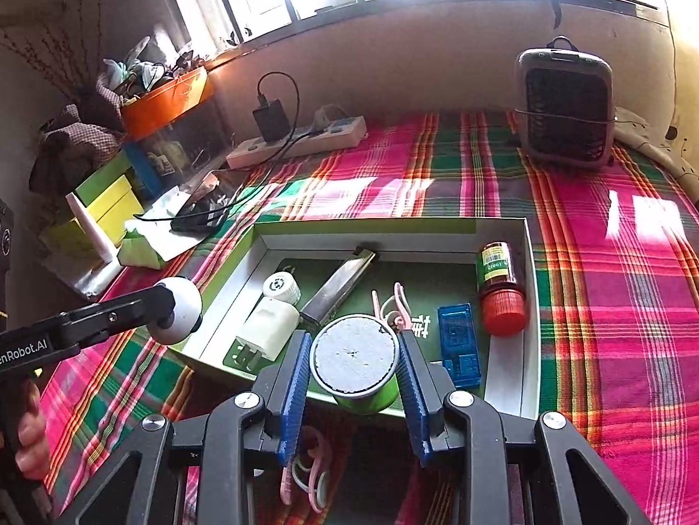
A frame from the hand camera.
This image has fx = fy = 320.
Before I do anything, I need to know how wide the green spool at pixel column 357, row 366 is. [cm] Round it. Edge to edge, the green spool at pixel column 357, row 366 spans 3 cm.
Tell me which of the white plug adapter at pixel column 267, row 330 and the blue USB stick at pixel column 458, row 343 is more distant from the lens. Of the white plug adapter at pixel column 267, row 330 and the blue USB stick at pixel column 458, row 343, the one sitting further away is the white plug adapter.
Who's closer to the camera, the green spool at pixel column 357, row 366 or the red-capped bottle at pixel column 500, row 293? Of the red-capped bottle at pixel column 500, row 293 and the green spool at pixel column 357, row 366, the one nearer the lens is the green spool.
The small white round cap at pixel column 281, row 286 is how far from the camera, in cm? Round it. The z-distance from the camera to the small white round cap at pixel column 281, row 286 is 24 cm.
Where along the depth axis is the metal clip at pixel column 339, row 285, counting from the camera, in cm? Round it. The estimated depth of the metal clip at pixel column 339, row 285 from the camera is 24 cm.
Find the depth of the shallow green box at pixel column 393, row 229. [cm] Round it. From where the picture was taken, the shallow green box at pixel column 393, row 229 is about 25 cm away.
